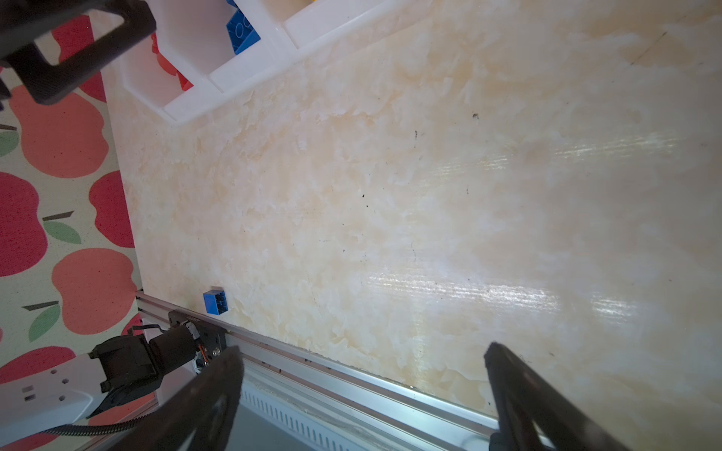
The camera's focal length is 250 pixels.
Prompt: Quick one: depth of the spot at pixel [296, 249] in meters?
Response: about 0.304 meters

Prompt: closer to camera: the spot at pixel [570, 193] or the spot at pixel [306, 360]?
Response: the spot at pixel [570, 193]

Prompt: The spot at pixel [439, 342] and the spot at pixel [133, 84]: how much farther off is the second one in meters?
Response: about 0.092 meters

